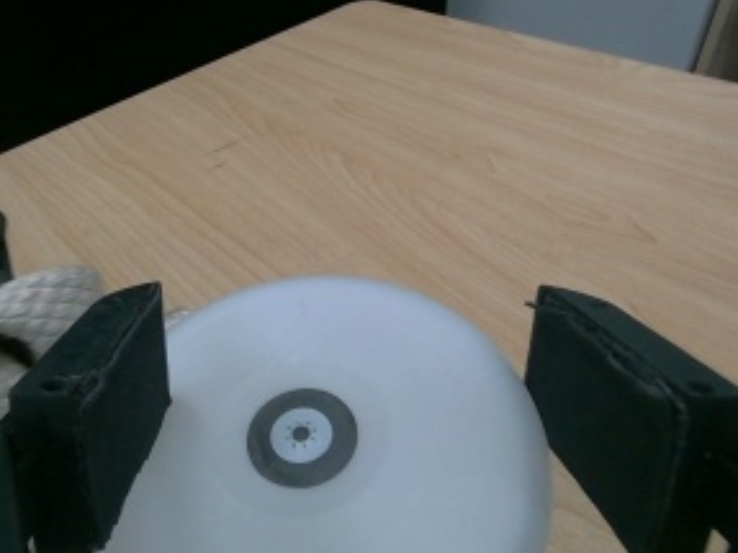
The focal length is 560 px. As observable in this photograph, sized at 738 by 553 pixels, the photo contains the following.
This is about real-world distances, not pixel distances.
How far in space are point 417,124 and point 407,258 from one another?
0.14 m

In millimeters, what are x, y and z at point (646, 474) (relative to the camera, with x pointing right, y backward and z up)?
(34, -74, -25)

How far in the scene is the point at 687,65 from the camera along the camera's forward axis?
140.7cm

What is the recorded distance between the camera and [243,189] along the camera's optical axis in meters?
0.36

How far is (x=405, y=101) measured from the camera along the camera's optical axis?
43.8 cm

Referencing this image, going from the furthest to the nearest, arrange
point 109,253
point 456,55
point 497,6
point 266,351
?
point 497,6 > point 456,55 > point 109,253 > point 266,351

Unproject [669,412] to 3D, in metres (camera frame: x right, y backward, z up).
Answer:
(0.035, -0.070, -0.016)

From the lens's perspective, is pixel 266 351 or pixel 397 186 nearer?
pixel 266 351

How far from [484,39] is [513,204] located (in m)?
0.24

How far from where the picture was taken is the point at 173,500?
0.269ft

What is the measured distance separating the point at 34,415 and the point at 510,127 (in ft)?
1.26

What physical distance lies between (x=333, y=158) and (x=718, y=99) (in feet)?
0.86

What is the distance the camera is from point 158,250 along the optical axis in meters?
0.32

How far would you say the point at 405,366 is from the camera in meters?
0.09

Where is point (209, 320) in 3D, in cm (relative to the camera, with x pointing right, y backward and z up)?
(-3.2, -10.8, -0.9)

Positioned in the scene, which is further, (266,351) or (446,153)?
(446,153)

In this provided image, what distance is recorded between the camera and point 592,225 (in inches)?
12.50

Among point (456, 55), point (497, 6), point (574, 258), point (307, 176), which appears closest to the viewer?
point (574, 258)

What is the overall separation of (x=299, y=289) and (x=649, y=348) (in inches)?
2.38

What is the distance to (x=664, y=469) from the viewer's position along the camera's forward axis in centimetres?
7.1

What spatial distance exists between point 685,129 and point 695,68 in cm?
123.2

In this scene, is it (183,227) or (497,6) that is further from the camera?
(497,6)

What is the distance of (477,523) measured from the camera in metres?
0.08
